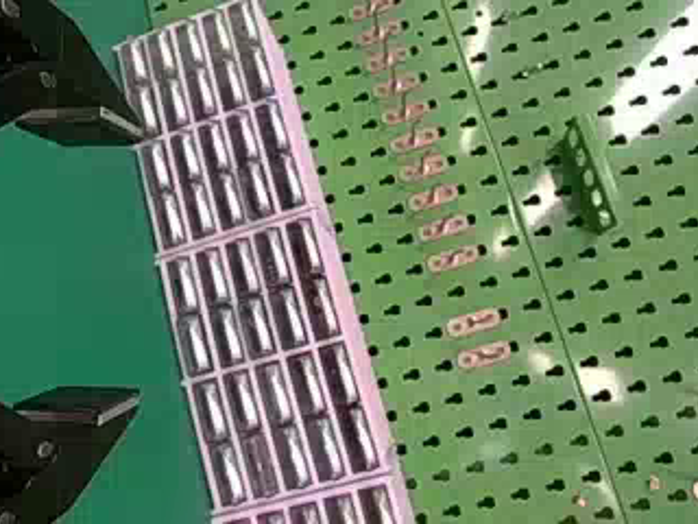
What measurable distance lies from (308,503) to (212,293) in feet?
0.92

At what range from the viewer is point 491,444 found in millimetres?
676

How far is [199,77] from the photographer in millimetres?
652

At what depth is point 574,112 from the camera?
0.73 m

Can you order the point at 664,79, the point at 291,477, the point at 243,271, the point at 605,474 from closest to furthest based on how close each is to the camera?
the point at 291,477 < the point at 243,271 < the point at 605,474 < the point at 664,79

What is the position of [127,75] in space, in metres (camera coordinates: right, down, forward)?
(-0.317, -0.267, 0.670)

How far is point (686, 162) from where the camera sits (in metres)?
0.69

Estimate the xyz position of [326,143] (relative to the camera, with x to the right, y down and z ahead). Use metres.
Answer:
(-0.038, -0.196, 0.778)

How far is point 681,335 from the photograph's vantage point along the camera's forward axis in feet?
2.16

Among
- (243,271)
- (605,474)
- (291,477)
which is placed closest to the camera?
(291,477)

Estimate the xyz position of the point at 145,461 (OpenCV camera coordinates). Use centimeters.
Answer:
(-21.2, 20.7, 48.3)

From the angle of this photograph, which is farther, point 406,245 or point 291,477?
point 406,245

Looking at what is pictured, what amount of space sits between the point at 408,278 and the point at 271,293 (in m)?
0.23

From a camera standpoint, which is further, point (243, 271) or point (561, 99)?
point (561, 99)

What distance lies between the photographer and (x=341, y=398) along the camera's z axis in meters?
0.57

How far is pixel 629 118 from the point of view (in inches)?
28.03

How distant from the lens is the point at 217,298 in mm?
602

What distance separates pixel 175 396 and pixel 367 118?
50.8 centimetres

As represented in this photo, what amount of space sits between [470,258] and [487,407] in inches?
8.65

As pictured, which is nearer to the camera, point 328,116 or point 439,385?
point 439,385

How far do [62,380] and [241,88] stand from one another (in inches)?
16.77

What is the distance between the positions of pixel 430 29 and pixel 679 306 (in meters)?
0.57

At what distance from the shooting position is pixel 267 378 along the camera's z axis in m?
0.58
